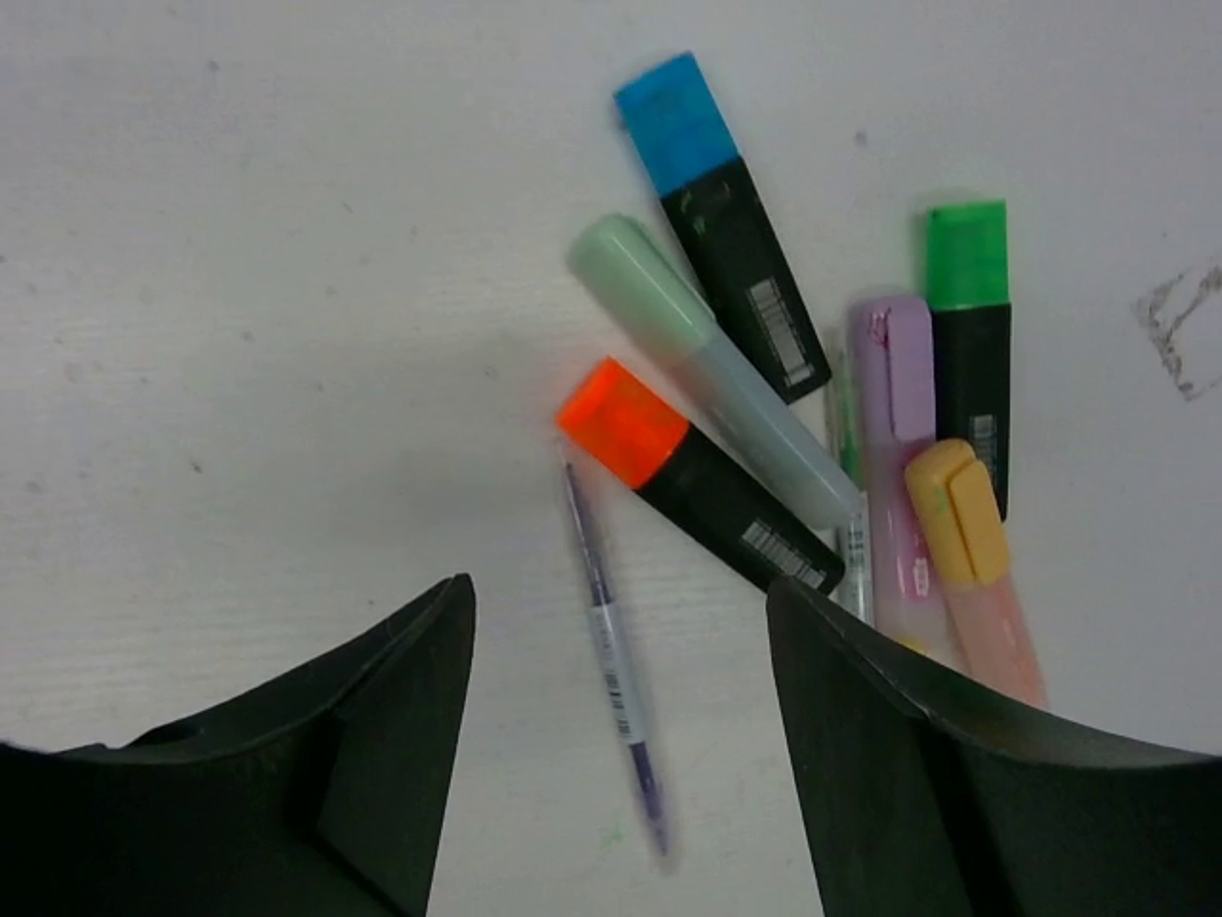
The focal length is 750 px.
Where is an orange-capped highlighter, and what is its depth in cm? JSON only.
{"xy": [948, 478], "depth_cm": 22.4}
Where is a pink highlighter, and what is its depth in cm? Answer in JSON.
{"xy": [888, 329], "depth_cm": 23.1}
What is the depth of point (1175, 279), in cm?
26.2
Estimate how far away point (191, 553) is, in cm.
22.1
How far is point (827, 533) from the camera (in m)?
0.247
